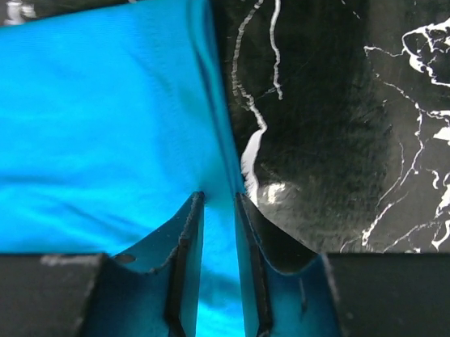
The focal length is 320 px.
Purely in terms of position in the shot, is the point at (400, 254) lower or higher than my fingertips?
lower
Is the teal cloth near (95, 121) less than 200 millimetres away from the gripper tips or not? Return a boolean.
true
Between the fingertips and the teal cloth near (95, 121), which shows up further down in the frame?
the fingertips
